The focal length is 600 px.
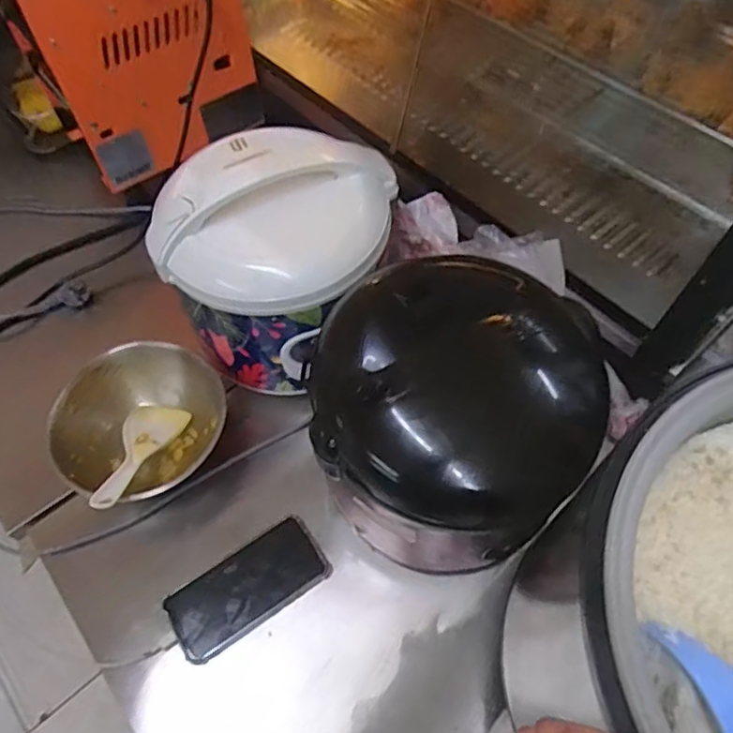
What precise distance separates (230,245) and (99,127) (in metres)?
0.353

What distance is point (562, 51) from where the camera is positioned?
25.37 inches

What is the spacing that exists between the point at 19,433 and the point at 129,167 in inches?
16.90

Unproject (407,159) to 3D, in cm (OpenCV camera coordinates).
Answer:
(5.4, -27.2, 79.6)

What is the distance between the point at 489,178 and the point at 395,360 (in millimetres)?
393

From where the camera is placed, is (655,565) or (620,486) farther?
(655,565)

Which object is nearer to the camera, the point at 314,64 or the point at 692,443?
the point at 692,443

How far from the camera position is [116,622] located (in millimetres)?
697

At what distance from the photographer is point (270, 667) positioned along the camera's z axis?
61.9 centimetres

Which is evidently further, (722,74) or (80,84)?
(80,84)

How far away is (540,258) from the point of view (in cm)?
59.5

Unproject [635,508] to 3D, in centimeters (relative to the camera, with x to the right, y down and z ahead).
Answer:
(16.6, 8.7, 37.2)

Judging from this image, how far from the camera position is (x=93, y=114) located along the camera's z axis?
2.568 ft

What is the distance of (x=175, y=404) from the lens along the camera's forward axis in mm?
751

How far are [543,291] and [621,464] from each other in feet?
0.702

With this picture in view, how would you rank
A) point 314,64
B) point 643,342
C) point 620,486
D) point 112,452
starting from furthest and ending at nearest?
point 314,64
point 112,452
point 643,342
point 620,486

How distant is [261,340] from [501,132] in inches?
20.39

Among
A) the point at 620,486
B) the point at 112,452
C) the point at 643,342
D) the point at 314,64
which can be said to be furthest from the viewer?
the point at 314,64

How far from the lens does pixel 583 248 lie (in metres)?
0.724

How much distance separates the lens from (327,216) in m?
0.625

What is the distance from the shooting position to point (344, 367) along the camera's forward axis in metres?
0.522

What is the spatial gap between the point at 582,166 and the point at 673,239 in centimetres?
14.9

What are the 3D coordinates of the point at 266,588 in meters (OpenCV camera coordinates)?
(-0.107, 0.238, 0.649)
